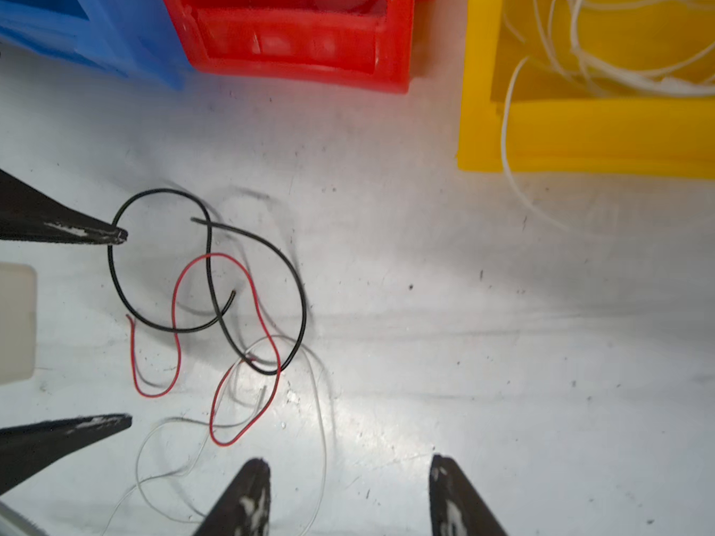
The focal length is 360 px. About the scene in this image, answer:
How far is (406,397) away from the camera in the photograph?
0.198 meters

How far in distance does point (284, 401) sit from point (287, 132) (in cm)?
15.2

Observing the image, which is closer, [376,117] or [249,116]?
[376,117]

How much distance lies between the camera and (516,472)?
18.5 centimetres

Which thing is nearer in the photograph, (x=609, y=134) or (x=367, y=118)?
(x=609, y=134)

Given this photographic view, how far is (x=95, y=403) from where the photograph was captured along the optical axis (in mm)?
259

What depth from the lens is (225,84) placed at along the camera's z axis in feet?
0.731

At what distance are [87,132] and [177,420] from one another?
7.92 inches

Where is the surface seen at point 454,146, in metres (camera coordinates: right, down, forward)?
(0.050, -0.059, 0.189)

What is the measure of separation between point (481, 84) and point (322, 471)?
0.674 feet

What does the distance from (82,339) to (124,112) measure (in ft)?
0.516

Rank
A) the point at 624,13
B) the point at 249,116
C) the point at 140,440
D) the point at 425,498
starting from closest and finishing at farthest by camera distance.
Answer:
the point at 624,13 < the point at 425,498 < the point at 249,116 < the point at 140,440

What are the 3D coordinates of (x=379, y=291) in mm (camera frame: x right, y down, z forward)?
(12, 13, 201)

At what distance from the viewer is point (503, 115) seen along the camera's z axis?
14.0 centimetres

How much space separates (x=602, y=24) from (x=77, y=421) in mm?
280

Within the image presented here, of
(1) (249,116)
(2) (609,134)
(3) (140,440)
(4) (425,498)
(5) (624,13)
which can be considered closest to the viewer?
(2) (609,134)

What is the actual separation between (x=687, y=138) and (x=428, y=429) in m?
0.163

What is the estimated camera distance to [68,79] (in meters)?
0.257

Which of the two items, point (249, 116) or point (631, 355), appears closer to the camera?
point (631, 355)

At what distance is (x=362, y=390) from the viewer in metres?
0.205

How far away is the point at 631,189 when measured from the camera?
0.169 meters

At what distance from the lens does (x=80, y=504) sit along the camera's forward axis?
10.51 inches

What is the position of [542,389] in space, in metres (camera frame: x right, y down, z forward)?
(0.093, 0.057, 0.181)
